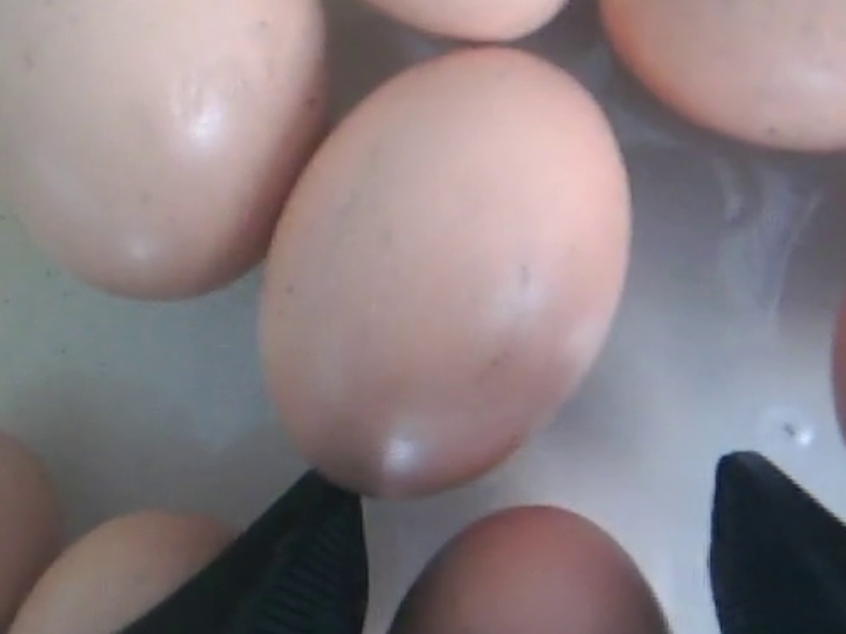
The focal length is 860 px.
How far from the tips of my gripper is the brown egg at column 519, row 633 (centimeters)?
Around 2.5cm, I'd say.
